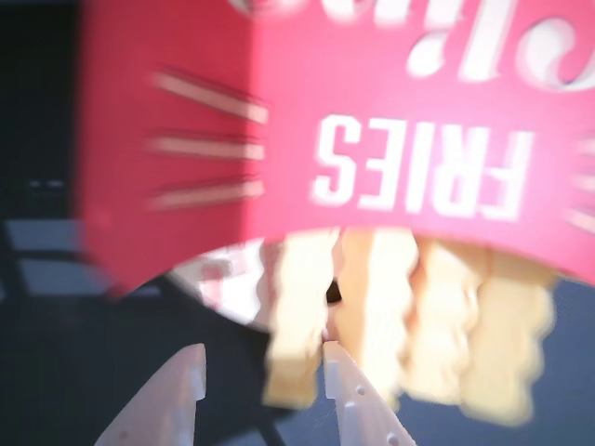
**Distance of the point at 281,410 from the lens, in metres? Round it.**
Somewhere near 0.14m.

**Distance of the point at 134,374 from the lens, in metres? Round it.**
Somewhere near 0.14m.

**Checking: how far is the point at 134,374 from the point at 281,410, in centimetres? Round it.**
approx 5cm

